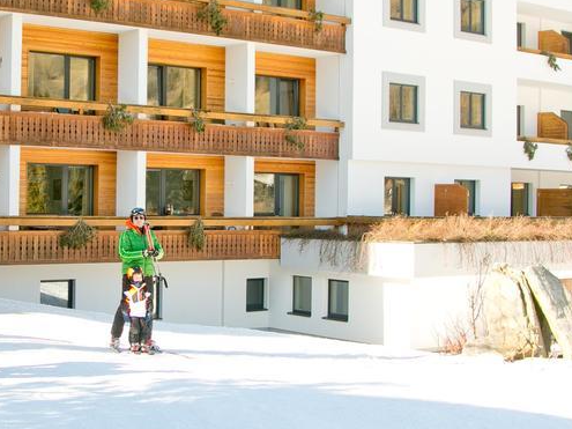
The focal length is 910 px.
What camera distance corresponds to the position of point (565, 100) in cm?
3735

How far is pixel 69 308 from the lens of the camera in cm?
2338

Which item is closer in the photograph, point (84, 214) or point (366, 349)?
point (366, 349)

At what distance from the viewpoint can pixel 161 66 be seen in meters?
26.8

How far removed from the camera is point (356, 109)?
28805mm

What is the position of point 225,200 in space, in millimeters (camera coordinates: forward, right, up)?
(27193, -1812, 413)

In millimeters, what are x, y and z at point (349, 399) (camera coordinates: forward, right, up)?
(10456, 677, -2055)

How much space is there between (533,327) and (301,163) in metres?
14.5

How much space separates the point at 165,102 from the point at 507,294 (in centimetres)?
1361

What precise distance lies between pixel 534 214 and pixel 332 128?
10847 millimetres

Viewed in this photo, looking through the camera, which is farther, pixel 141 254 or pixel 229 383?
pixel 141 254

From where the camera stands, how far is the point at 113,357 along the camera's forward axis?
40.0 feet

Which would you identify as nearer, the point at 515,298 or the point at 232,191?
the point at 515,298

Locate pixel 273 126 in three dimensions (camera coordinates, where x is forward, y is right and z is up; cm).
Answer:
(2788, -42, 266)

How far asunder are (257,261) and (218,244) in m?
2.41

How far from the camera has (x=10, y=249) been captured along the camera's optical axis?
70.5 feet

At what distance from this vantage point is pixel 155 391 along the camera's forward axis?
32.8 feet

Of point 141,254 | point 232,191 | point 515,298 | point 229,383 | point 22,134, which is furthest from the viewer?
point 232,191

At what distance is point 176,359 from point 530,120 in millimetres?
25984

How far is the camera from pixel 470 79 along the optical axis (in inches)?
1253

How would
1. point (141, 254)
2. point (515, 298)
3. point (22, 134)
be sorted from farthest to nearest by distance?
1. point (22, 134)
2. point (515, 298)
3. point (141, 254)

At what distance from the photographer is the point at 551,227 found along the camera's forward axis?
2948 centimetres

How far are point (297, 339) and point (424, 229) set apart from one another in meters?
9.11
